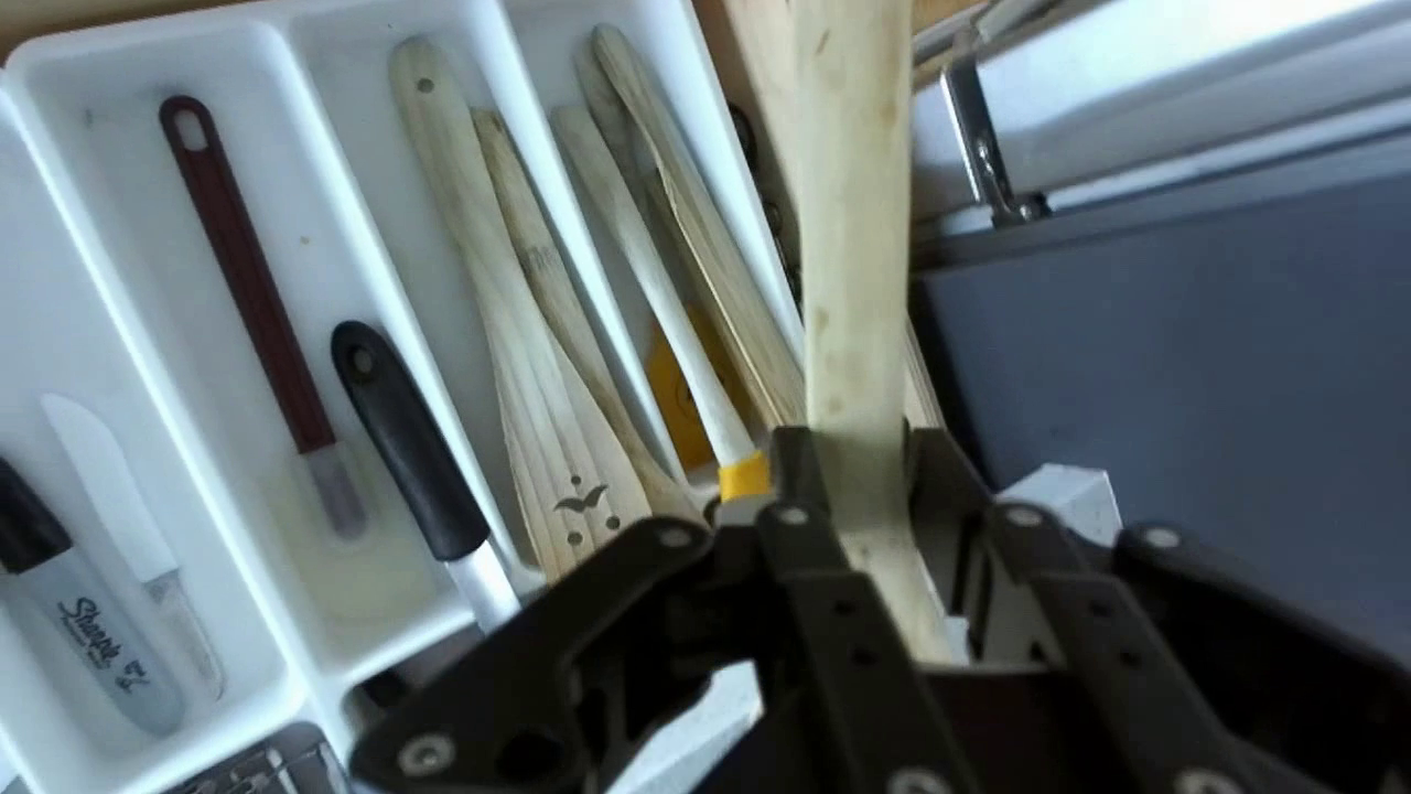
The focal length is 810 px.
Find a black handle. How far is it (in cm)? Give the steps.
Location: (384, 395)
Edge pixels: (345, 322), (468, 553)
Span in the image = sqrt((468 - 345)**2 + (553 - 322)**2) = 262 px
True span ~ 12.1 cm
Depth = focal length * true span / span in the image = 810 * 12.1 / 262 = 37.4 cm
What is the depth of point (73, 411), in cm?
33.7
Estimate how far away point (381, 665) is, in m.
0.35
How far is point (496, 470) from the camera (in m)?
0.39
